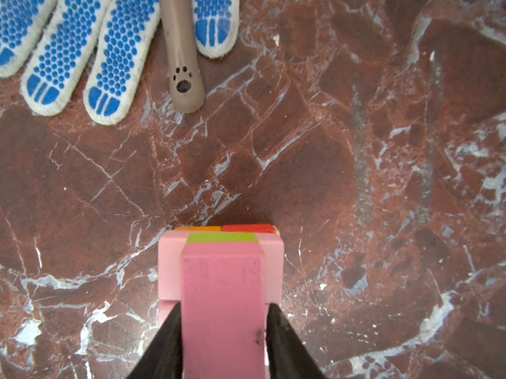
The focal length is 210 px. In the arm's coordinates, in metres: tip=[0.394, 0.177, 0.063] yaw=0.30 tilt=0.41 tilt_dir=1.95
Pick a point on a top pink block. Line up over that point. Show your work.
Top pink block: at (223, 312)
Spot straight below the gripper: (221, 313)
Gap right in the image ≈ 0.001 m
Gap up in the image ≈ 0.013 m
Image right, in the arm's axes = (cos(yaw), sin(yaw)) = (cos(0.30), sin(0.30)) = (0.955, 0.296)
Image up, in the arm's axes = (-sin(yaw), cos(yaw)) = (-0.296, 0.955)
Move = gap right × image right + gap up × image up = 0.001 × (0.955, 0.296) + 0.013 × (-0.296, 0.955) = (-0.003, 0.013) m
Goal = tip + move = (0.394, 0.177) + (-0.003, 0.013) = (0.391, 0.190) m
Distance to move = √((-0.003)² + 0.013²) = 0.013 m
Lined up before the move (within 0.02 m)? 0.013 < 0.02, so yes
